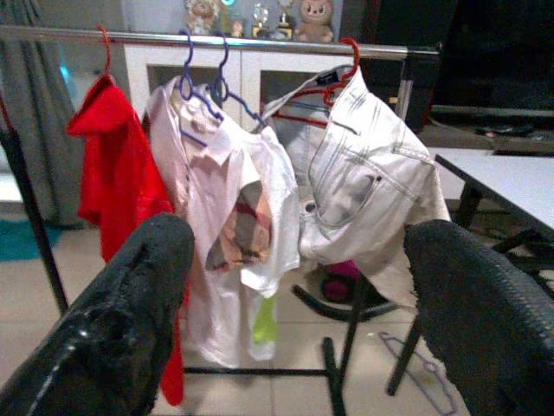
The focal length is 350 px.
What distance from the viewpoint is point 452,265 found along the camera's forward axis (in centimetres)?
8.0

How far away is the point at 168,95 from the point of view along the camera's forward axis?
58.9 cm

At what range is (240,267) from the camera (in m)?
0.557

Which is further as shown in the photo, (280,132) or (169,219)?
(280,132)

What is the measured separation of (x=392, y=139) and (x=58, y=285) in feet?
2.332

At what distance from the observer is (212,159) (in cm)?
53.0

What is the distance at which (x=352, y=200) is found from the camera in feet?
1.782

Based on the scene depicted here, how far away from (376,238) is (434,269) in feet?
1.693

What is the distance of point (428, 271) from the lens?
8.9cm

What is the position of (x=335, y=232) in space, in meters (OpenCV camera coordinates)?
(0.096, 0.046, 0.569)

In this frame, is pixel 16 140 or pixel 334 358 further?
pixel 334 358

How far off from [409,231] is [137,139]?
484 millimetres

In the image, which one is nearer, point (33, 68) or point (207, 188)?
point (207, 188)

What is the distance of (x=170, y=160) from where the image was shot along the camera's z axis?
59.7 cm

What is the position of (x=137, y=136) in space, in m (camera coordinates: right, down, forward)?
(-0.202, -0.098, 0.507)

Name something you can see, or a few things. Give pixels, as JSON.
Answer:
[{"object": "thin bare hanger", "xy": [421, 375]}]

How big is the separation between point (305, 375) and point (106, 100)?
825 millimetres

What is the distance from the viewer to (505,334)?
63 mm
